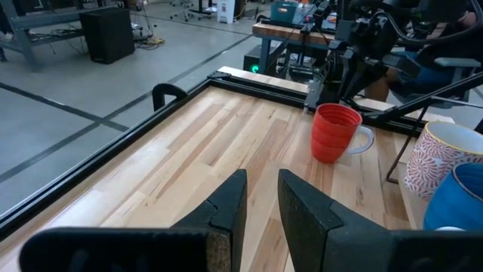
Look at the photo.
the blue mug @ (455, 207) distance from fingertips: 30.0 centimetres
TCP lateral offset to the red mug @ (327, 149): right by 15.5 centimetres
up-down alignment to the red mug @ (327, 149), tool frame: down by 13.1 centimetres
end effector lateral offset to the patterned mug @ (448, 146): right by 27.2 centimetres
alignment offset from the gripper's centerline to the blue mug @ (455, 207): right by 23.7 centimetres / down by 11.7 centimetres
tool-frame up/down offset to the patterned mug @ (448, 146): down by 7.0 centimetres
